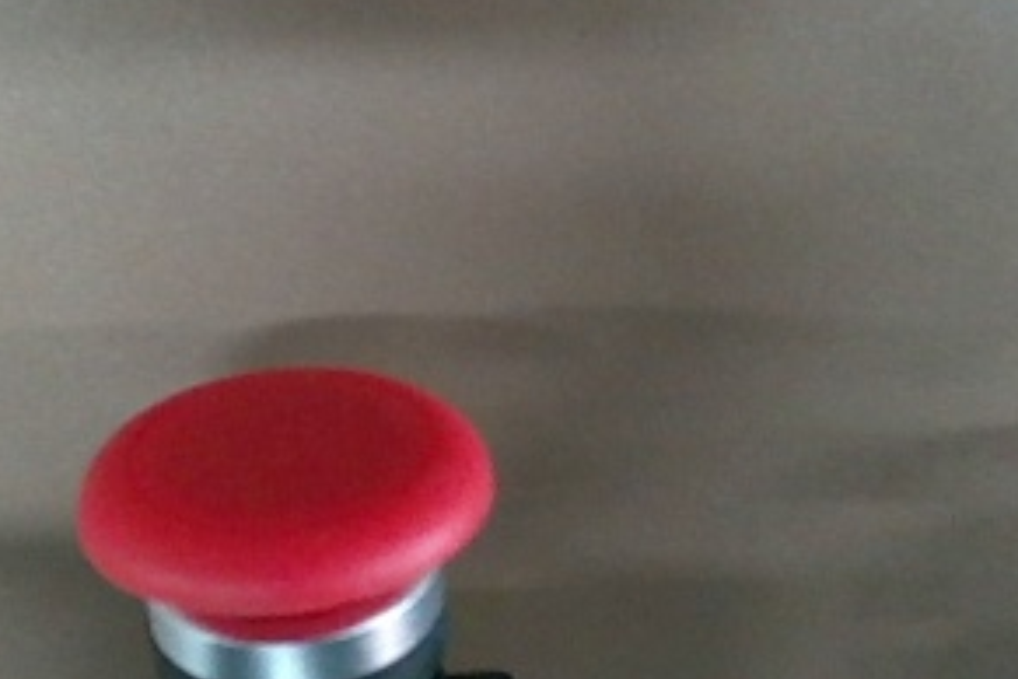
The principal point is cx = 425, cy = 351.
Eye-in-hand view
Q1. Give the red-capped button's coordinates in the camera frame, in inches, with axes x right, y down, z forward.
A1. (-0.6, 0.5, 4.9)

